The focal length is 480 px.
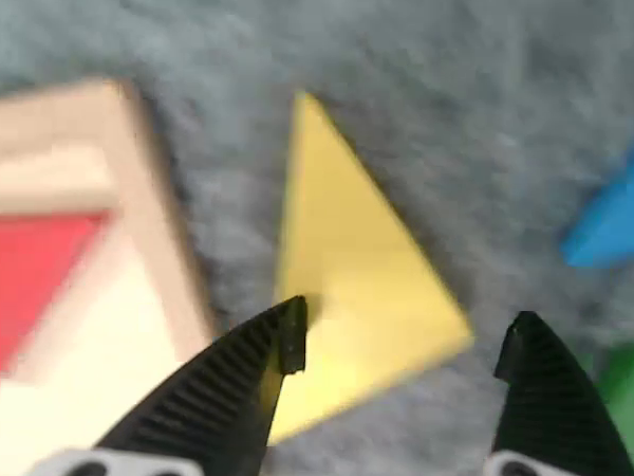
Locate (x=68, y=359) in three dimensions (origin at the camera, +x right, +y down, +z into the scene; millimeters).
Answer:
(-73, 35, 142)

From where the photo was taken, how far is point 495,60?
100mm

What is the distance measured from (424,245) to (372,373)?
0.04m

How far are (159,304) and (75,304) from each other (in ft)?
0.08

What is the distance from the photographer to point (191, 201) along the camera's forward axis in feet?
0.39

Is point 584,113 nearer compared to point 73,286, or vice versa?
point 584,113

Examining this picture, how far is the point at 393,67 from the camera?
103 millimetres

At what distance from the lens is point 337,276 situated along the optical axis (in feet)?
0.38

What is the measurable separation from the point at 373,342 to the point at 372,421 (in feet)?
0.12

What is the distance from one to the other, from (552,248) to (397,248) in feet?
0.13

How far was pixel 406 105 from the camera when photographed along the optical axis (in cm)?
10.6

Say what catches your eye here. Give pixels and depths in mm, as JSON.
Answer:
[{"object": "yellow triangle", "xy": [354, 288], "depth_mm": 117}]

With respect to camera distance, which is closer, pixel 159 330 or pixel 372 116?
pixel 372 116

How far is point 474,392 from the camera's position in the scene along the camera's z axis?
0.14 meters

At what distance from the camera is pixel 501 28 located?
0.10 metres

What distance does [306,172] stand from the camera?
0.11 metres

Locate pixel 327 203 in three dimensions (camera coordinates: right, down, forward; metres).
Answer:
(0.002, -0.008, 0.110)
